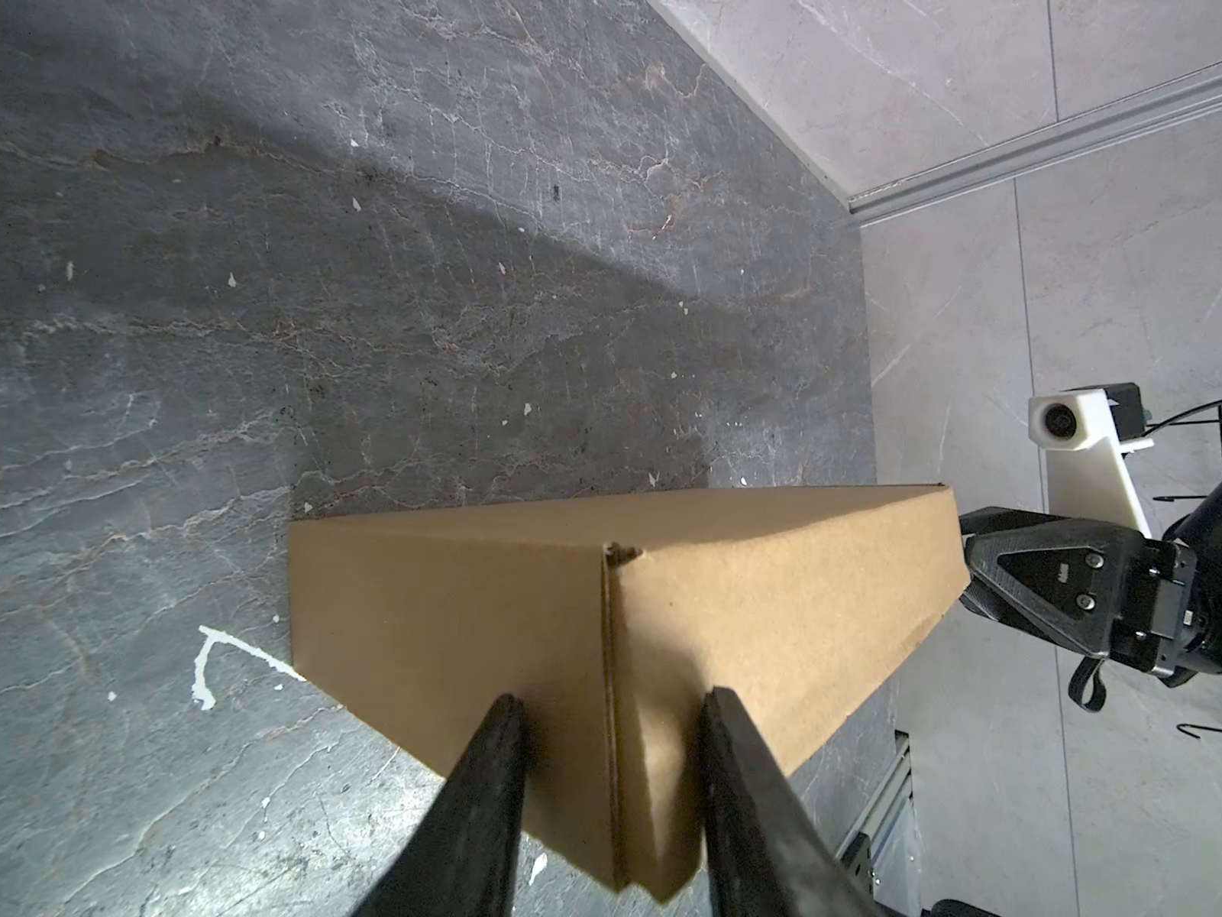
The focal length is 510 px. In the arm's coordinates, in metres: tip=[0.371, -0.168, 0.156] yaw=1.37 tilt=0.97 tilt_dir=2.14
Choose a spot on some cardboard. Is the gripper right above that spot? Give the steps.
Cardboard: pixel (602, 606)
Spot straight below the gripper: (339, 625)
Gap right in the picture ≈ -0.017 m (as if seen from straight overhead; perspective puts the point's pixel right of the landing spot)
Gap up in the picture ≈ 0.024 m
Picture right, in the arm's axes = (cos(yaw), sin(yaw)) = (cos(1.37), sin(1.37)) = (0.199, 0.980)
Picture up, in the arm's axes = (-sin(yaw), cos(yaw)) = (-0.980, 0.199)
Move = gap right × picture right + gap up × picture up = -0.017 × (0.199, 0.980) + 0.024 × (-0.980, 0.199) = (-0.027, -0.012) m
Goal = tip + move = (0.371, -0.168) + (-0.027, -0.012) = (0.344, -0.180) m
Distance to move = √((-0.027)² + (-0.012)²) = 0.030 m
Lined up (within 0.02 m)? 0.030 ≥ 0.02, so no
